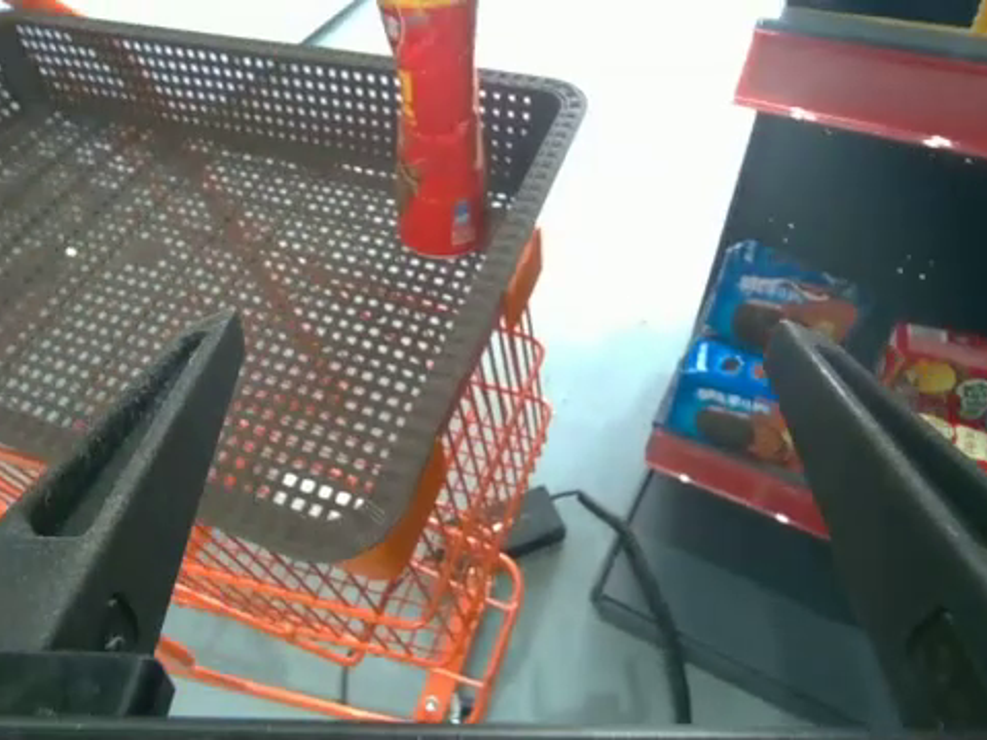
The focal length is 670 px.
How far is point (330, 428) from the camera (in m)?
0.373
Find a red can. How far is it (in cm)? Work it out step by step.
Position in the image: (430, 134)
Edge pixels: (399, 129), (479, 124)
Size in the image = √((479 − 399)² + (129 − 124)²) = 80 px
Physical size ≈ 4.4 cm
Depth = focal length × physical size ÷ size in the image = 670 × 4.4 ÷ 80 = 36.9 cm
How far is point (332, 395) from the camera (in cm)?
38.9
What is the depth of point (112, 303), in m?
0.447
